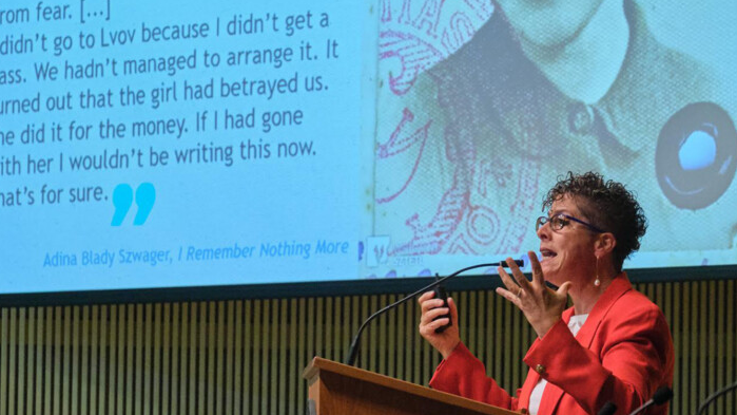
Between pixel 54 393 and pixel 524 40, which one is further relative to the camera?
pixel 54 393

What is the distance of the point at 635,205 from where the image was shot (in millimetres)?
6286

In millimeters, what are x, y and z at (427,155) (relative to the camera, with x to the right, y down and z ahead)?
(223, -195, 9391)

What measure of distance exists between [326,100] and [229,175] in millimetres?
543

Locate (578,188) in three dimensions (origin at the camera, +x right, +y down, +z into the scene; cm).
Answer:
(52, -5, 615)

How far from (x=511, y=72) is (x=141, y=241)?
1.81m

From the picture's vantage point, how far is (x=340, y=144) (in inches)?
380

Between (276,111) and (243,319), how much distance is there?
1377 millimetres

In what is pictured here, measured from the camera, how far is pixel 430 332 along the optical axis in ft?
19.5

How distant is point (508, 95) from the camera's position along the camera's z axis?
9165 mm

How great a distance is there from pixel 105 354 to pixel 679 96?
11.7 ft

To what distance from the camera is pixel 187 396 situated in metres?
10.9

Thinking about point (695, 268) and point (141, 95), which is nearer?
point (695, 268)

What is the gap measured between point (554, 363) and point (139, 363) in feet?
19.9

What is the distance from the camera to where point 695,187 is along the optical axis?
857 cm

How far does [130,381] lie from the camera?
1108 cm

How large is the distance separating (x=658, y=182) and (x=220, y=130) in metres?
2.07

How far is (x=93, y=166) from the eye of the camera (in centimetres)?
1034

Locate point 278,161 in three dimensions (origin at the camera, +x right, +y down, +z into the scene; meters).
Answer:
(-0.35, -0.18, 9.80)

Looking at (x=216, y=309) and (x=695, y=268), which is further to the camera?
(x=216, y=309)

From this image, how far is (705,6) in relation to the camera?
28.2 feet
